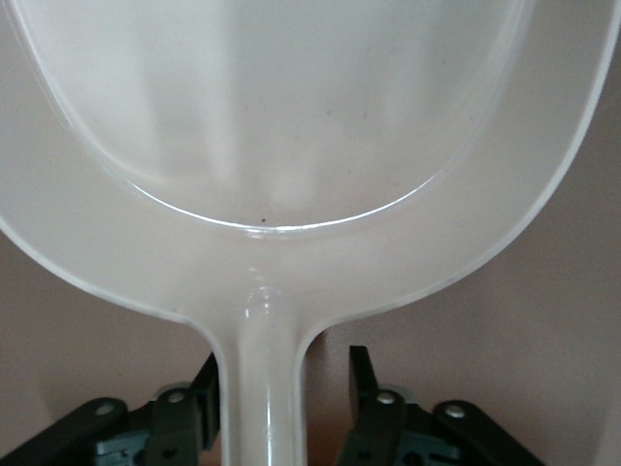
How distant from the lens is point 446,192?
6.50 inches

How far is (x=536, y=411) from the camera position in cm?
21.6

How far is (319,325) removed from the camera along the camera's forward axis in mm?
143

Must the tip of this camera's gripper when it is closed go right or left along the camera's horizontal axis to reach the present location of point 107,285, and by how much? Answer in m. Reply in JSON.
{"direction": "left", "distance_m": 0.064}

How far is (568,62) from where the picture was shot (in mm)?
135

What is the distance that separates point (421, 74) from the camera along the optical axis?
0.160 metres

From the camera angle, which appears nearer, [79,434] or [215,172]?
[79,434]

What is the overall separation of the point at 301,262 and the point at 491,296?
0.102m

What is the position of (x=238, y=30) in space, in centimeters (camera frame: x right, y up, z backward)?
(-3.1, 8.6, -15.6)

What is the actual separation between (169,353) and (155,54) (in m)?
0.154

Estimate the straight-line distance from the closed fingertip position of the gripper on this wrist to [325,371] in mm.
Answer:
53

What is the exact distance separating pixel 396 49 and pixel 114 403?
165 mm

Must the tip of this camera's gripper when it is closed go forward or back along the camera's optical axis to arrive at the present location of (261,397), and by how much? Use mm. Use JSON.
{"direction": "back", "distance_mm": 33}

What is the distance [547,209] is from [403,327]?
0.300ft

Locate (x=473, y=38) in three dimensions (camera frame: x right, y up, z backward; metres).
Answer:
(0.066, 0.082, -0.154)

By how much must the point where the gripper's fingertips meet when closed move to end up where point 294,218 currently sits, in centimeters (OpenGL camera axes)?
(0.1, 7.1, -1.8)

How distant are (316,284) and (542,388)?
0.504ft

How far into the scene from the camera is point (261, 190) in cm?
18.0

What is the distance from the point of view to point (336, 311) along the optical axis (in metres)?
0.146

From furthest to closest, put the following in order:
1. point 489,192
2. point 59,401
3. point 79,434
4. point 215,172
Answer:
1. point 59,401
2. point 215,172
3. point 489,192
4. point 79,434

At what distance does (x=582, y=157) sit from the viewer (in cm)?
16.9

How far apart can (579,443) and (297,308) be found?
203 millimetres

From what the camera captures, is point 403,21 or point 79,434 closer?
point 79,434

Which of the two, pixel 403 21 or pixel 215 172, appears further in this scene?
pixel 215 172

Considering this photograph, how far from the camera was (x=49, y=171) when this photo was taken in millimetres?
148

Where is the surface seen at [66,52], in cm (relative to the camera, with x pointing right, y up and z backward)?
(-10.5, 7.8, -15.8)

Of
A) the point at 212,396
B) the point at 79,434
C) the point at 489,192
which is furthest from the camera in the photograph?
the point at 489,192
